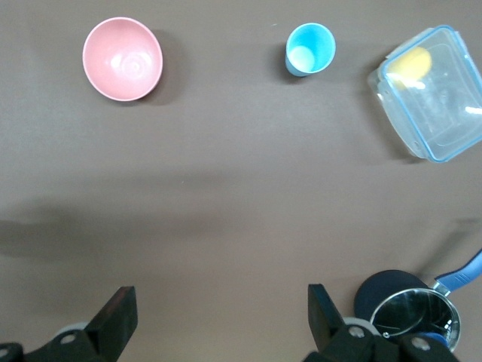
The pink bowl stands 0.049 metres high.
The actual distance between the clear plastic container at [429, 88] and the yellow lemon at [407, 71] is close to 0.053 metres.
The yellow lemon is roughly 0.073 metres across.
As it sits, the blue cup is 0.072 metres tall.
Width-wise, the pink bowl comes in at 0.131 metres.
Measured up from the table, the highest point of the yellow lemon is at 0.066 metres.
